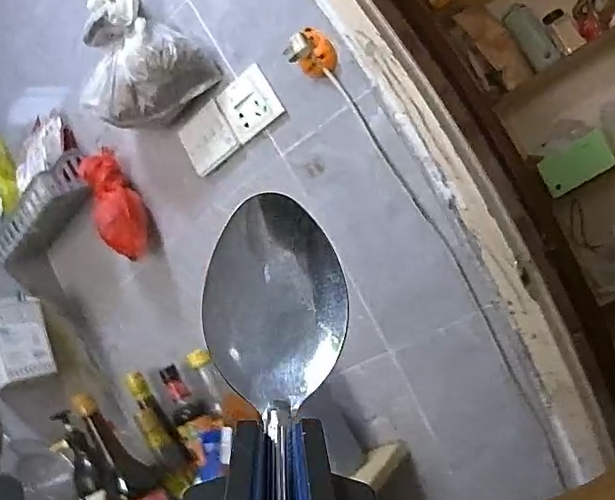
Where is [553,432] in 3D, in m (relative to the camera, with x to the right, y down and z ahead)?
(0.313, 0.222, 0.611)

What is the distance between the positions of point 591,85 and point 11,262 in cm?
180.9

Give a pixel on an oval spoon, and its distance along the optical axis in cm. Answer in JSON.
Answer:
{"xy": [276, 306], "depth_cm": 13.8}

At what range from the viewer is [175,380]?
2.781 feet

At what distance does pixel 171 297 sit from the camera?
0.882 m

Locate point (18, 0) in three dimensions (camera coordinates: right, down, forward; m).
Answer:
(-0.613, -0.559, 0.981)

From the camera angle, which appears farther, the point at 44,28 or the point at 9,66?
the point at 9,66

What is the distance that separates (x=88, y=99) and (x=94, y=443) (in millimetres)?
525

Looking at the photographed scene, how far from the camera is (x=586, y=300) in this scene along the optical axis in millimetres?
1637

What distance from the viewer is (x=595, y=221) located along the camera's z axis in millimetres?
1668

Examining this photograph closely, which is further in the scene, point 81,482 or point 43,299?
point 43,299

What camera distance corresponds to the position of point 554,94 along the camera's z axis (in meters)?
1.723

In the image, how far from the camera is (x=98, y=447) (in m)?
0.738

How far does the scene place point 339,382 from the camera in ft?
2.457

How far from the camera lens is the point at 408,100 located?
0.649m

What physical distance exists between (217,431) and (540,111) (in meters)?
1.561

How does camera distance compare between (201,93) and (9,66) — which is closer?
(201,93)

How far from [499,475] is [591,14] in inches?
63.90
